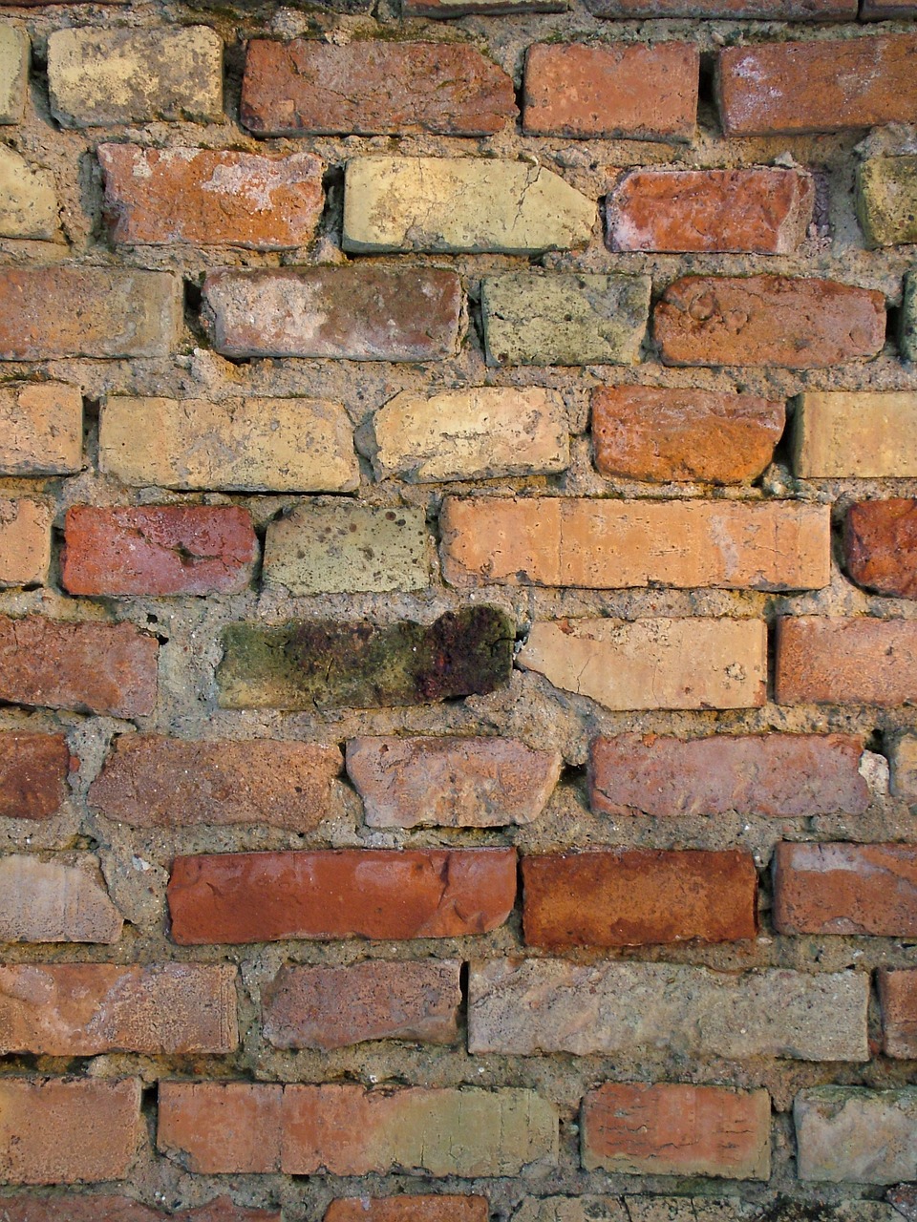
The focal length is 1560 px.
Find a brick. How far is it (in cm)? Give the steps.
Pixel: (663, 1011)
Edge pixels: (468, 1003), (864, 1018)
Size in pixels = √((864 - 468)² + (1018 - 1003)²) = 396 px
True size ≈ 24.9 cm
Depth = focal length × true size / size in pixels = 1560 × 24.9 / 396 = 98.1 cm
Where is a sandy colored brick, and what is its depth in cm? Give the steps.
Pixel: (229, 444)
Edge pixels: (99, 439), (353, 451)
Size in pixels = √((353 - 99)² + (451 - 439)²) = 254 px
True size ≈ 16.0 cm
Depth = focal length × true size / size in pixels = 1560 × 16.0 / 254 = 98.3 cm
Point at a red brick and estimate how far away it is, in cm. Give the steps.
Pixel: (340, 895)
Edge pixels: (169, 899), (514, 887)
Size in pixels = √((514 - 169)² + (899 - 887)²) = 345 px
True size ≈ 21.8 cm
Depth = focal length × true size / size in pixels = 1560 × 21.8 / 345 = 98.6 cm
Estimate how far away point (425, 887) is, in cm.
98.2
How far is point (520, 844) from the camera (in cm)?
99.0
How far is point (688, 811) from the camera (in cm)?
98.5
